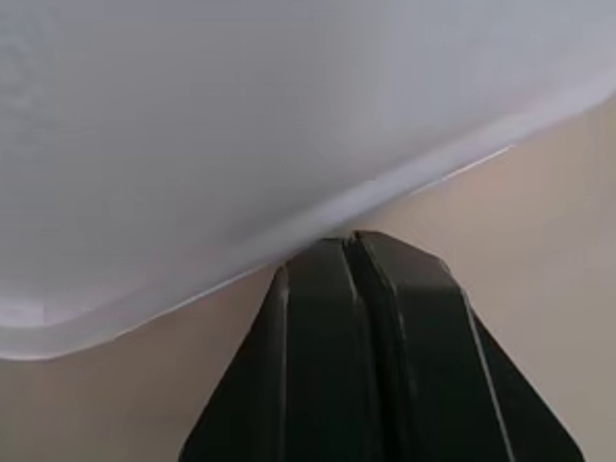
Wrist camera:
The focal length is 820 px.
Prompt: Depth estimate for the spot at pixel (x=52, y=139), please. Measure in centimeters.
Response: About 9.1 centimeters

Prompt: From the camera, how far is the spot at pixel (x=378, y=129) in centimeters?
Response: About 9.5 centimeters

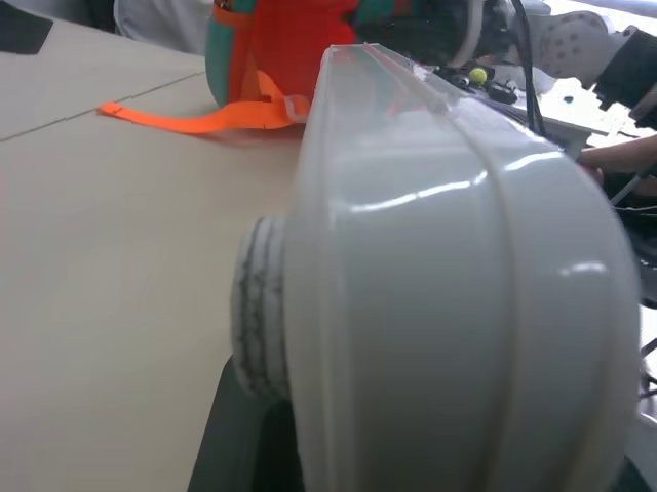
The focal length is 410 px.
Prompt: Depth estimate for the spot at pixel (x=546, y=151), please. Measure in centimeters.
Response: About 6.6 centimeters

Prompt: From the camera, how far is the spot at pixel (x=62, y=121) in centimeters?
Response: About 31.5 centimeters

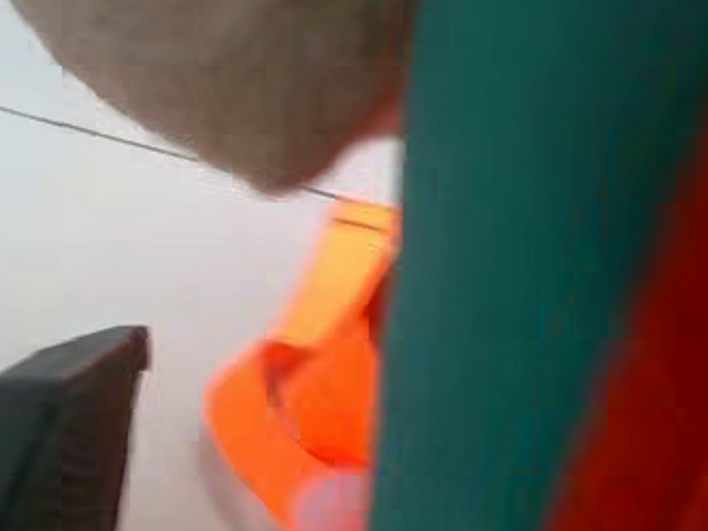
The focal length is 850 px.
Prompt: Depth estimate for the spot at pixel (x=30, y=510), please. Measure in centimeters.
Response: About 6.4 centimeters

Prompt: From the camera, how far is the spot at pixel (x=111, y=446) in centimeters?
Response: About 8.6 centimeters

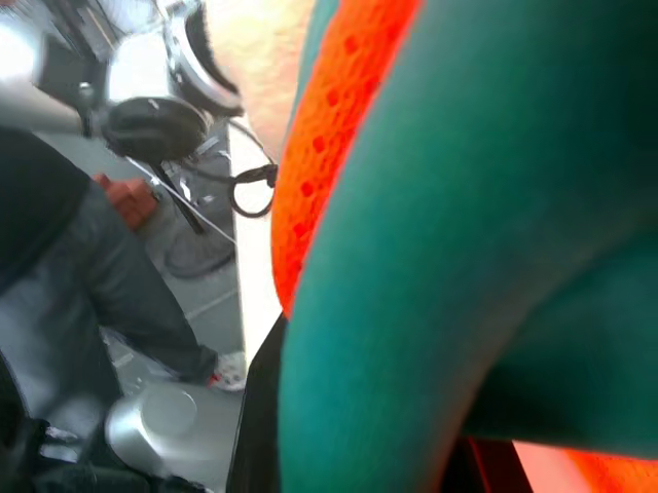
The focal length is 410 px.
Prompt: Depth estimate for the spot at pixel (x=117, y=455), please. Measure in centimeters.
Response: About 33.1 centimeters

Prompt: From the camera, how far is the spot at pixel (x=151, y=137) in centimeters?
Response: About 26.0 centimeters

